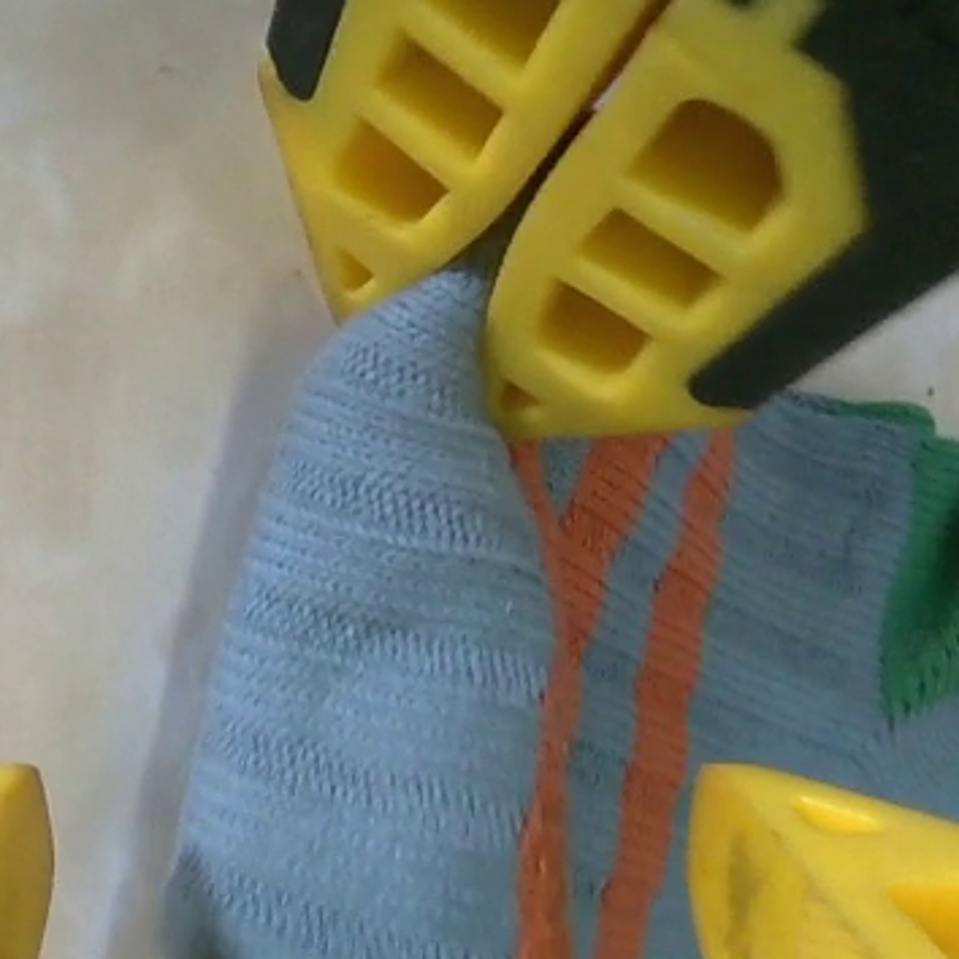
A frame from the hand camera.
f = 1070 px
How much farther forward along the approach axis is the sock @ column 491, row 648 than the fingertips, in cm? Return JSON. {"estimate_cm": 1.0}
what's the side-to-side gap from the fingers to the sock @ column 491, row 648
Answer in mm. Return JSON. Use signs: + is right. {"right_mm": 11}
